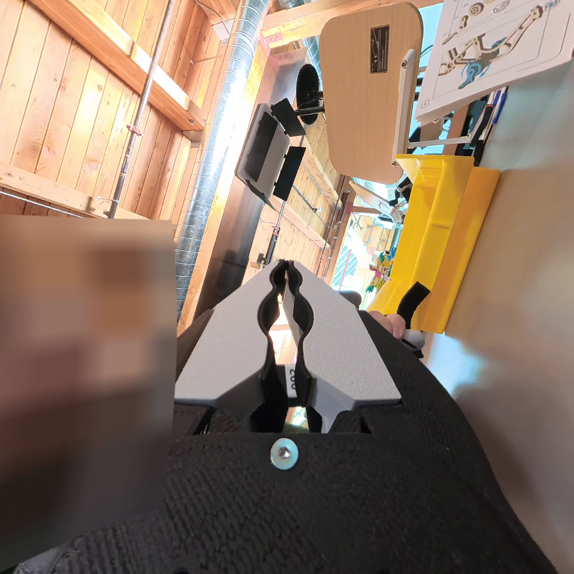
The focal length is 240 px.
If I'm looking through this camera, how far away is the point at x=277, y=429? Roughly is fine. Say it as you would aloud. Twenty-six centimetres.
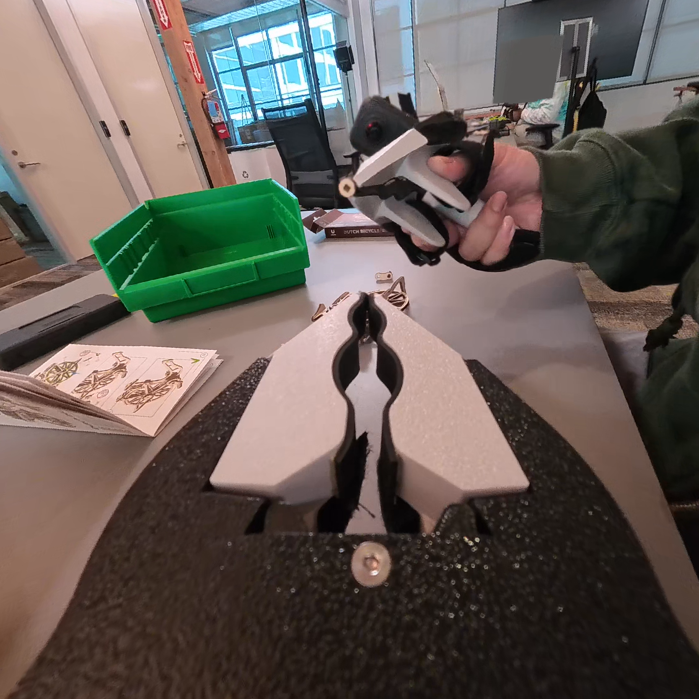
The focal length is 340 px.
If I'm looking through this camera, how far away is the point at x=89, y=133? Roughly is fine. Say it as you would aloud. Three hundred fifty-six centimetres.
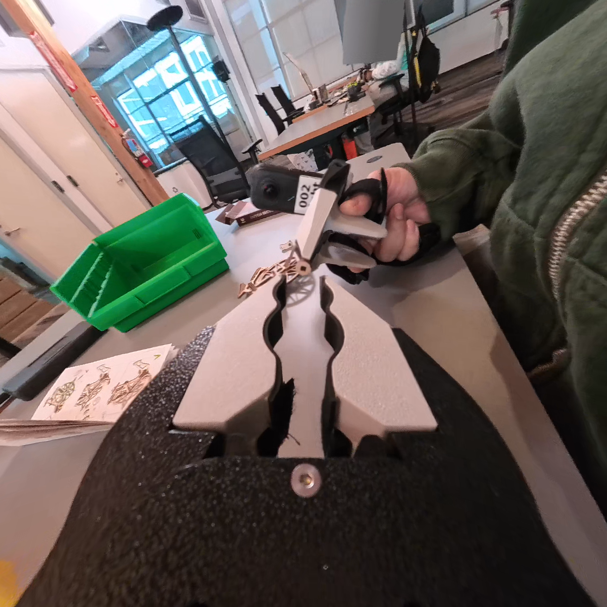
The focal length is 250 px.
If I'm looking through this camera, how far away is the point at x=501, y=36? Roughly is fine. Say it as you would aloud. Three hundred ninety centimetres.
